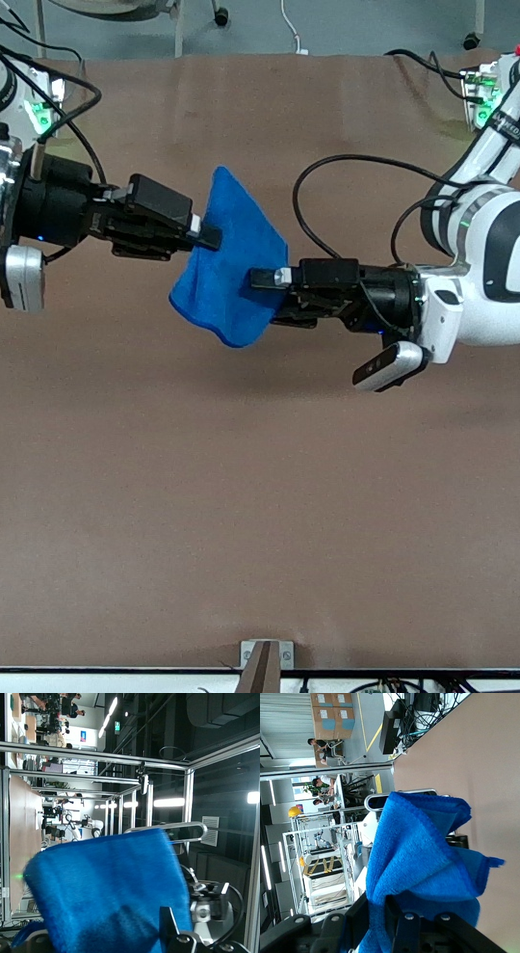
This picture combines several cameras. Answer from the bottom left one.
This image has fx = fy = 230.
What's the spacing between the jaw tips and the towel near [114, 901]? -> 1.2 in
